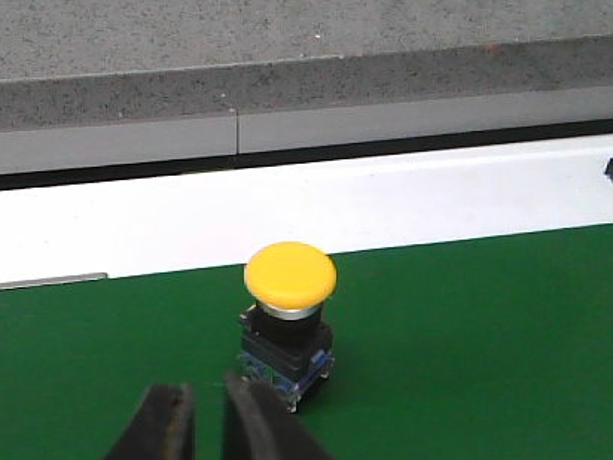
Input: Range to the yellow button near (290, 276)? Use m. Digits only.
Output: 0.307
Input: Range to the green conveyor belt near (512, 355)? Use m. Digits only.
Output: 0.361
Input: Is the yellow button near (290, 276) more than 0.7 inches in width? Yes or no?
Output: Yes
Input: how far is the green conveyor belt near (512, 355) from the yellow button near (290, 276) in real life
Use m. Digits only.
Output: 0.133
